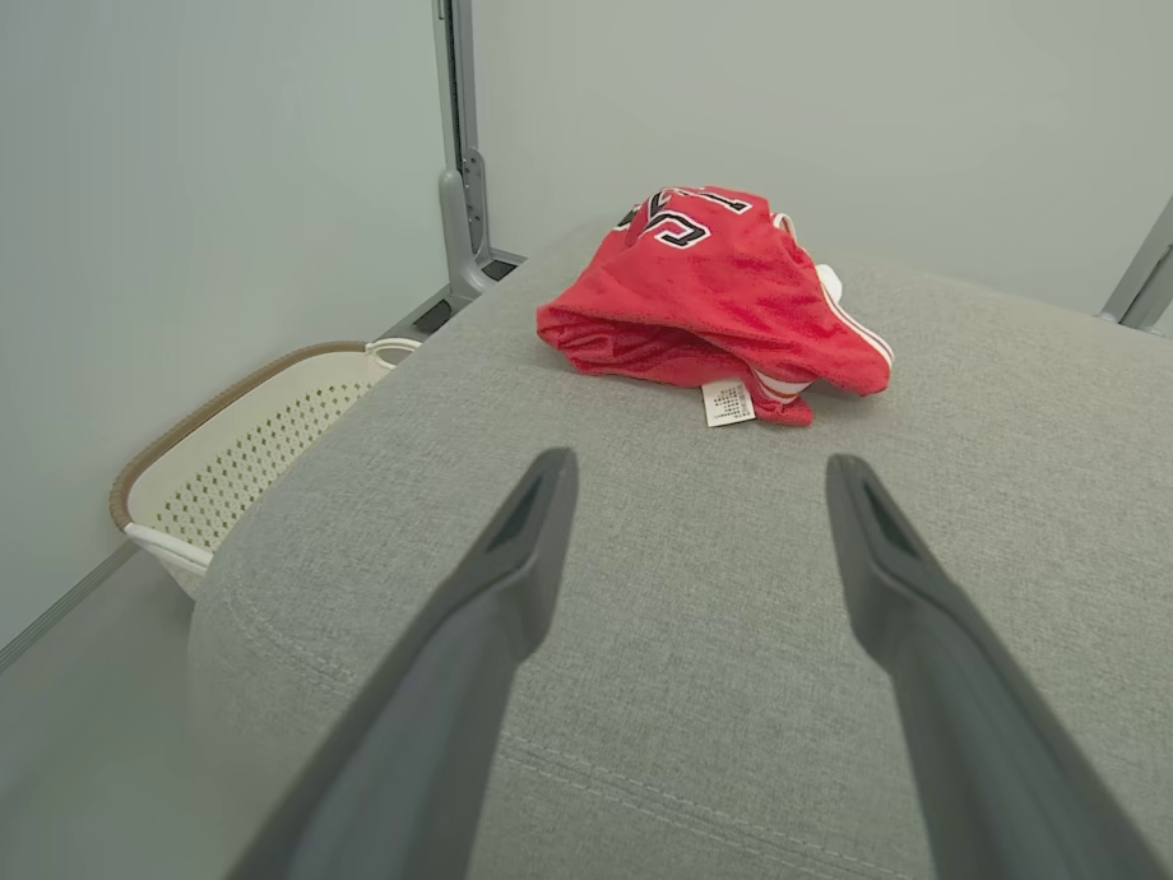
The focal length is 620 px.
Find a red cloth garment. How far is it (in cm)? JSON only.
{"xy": [698, 308], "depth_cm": 32.4}
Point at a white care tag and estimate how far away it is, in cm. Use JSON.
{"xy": [726, 393], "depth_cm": 35.0}
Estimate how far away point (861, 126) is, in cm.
82.6
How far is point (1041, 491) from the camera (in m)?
0.333
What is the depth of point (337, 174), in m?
0.679
